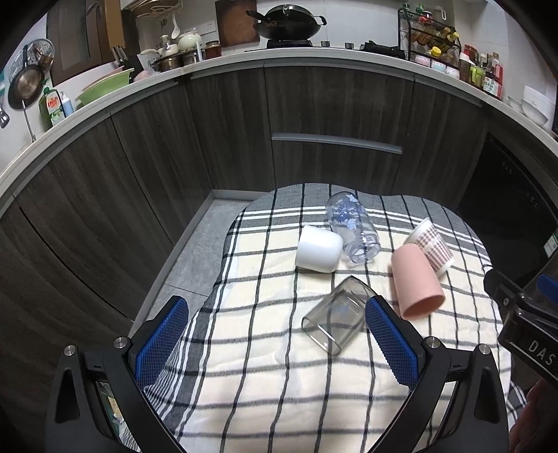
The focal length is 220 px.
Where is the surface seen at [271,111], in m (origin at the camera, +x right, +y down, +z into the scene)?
(-0.023, -0.537, 0.810)

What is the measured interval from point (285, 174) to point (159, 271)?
76.0 cm

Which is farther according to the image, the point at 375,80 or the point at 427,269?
the point at 375,80

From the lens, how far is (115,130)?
1.620ft

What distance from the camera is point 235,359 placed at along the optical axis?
261mm

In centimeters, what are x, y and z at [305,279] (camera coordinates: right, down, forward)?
(4.6, 7.0, 34.2)

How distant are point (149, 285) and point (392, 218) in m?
0.915

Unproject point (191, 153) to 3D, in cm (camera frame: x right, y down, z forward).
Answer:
(-42.4, -41.5, 95.6)

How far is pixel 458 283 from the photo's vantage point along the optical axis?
29.4cm

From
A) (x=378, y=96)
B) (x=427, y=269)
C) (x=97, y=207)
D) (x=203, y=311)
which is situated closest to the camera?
(x=427, y=269)

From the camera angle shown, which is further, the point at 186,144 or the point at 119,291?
the point at 186,144

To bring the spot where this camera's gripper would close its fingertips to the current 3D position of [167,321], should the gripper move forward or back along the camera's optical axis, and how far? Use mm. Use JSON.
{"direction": "back", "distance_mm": 50}

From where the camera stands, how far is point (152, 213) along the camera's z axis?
771mm

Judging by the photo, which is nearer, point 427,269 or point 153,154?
point 427,269

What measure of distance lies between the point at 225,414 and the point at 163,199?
845 millimetres

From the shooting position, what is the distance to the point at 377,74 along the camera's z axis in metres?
0.571

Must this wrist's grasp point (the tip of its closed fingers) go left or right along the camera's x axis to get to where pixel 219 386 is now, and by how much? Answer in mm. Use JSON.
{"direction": "left", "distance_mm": 77}

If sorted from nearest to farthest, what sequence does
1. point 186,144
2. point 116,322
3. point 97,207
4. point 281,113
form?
point 97,207 → point 116,322 → point 281,113 → point 186,144

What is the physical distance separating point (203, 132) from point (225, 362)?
1.027 metres

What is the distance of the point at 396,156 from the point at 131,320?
1.332m

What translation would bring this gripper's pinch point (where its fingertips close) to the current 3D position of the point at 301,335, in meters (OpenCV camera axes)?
(0.035, 0.106, 0.149)

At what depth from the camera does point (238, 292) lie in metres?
0.335

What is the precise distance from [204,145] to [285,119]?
45.3 centimetres

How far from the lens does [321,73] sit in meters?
0.636

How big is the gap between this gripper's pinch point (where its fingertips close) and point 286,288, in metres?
0.211

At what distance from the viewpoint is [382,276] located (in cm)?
33.3

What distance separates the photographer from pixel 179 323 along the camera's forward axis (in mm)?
91
